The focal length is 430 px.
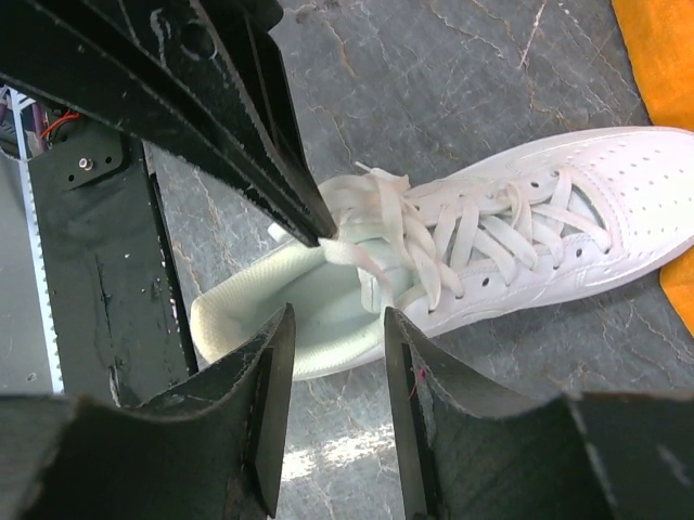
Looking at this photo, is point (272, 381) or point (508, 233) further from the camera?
point (508, 233)

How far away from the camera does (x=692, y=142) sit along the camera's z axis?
21.1cm

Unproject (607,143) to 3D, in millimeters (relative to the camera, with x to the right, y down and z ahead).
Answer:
(139, -62, 223)

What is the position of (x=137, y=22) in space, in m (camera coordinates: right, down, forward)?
(-0.048, -0.055, 0.097)

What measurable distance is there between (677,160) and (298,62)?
0.262 metres

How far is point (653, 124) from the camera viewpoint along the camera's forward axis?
0.260 metres

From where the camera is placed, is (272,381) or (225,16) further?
(225,16)

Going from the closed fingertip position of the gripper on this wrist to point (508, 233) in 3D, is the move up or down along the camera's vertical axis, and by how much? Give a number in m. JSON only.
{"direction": "up", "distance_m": 0.033}

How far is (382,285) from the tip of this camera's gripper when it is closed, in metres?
0.039

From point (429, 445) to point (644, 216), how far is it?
193 mm

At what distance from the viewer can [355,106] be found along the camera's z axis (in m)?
0.318

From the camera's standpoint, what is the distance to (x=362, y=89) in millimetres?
318

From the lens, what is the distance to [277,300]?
0.245m

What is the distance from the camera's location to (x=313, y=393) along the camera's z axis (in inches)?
11.62

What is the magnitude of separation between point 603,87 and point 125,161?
367 millimetres

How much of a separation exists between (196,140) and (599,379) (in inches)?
10.12

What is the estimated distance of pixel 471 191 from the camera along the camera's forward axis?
206 millimetres

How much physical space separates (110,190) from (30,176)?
0.093 m

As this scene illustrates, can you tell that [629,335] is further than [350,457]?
No

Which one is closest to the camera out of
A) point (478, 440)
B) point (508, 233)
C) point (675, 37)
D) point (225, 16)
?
point (478, 440)

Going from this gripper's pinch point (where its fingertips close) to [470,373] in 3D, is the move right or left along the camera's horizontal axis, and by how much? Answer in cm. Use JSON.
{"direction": "right", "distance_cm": 2.9}

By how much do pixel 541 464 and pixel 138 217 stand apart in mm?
371

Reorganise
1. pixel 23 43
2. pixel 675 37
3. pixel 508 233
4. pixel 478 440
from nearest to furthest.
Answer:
pixel 478 440 < pixel 23 43 < pixel 508 233 < pixel 675 37

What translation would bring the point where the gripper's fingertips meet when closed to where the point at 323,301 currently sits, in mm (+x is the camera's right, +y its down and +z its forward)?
(-11, 5, 119)

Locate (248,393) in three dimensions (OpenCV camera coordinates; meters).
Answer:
(-0.018, 0.025, 0.080)

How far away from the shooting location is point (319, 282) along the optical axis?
0.255 metres

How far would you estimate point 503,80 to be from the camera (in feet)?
0.956
